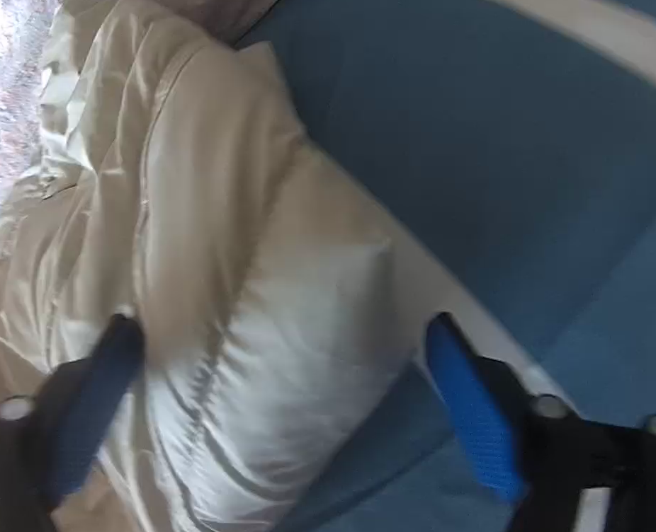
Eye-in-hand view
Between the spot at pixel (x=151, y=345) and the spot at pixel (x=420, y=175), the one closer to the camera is the spot at pixel (x=151, y=345).
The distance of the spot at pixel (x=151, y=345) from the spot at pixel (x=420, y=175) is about 108 millimetres.
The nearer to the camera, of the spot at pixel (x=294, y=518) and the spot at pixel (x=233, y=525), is the spot at pixel (x=233, y=525).
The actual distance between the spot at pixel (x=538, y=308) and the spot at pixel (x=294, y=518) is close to 108 millimetres.
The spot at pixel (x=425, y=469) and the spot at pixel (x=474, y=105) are 126 millimetres apart.
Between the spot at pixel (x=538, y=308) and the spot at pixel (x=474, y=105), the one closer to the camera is the spot at pixel (x=538, y=308).
